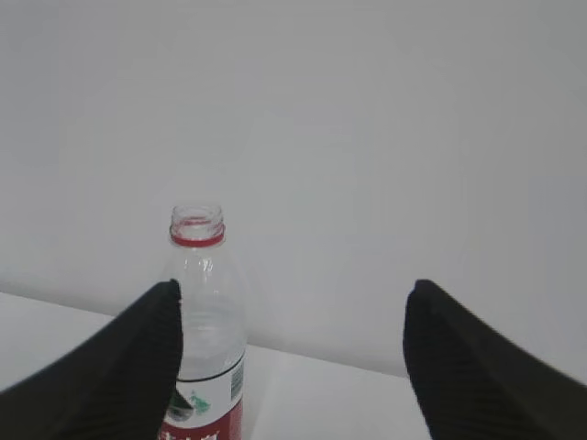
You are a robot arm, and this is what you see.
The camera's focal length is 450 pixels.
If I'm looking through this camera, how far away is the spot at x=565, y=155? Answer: Approximately 0.359 metres.
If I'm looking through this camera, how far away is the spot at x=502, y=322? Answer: Approximately 0.430 metres.
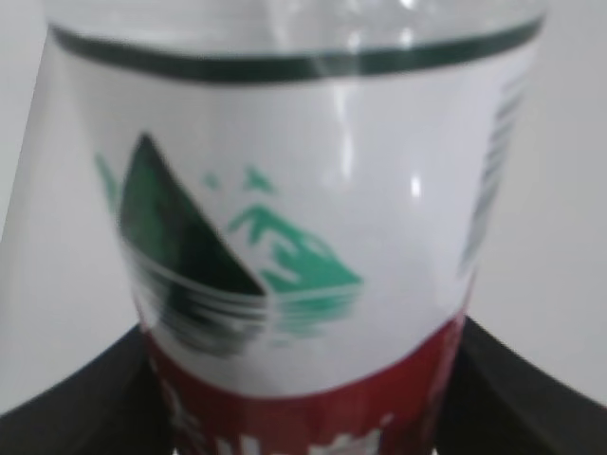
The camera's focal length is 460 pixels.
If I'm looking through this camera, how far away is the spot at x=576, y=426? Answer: Approximately 0.065 metres.
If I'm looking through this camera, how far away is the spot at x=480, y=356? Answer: Approximately 0.086 metres.
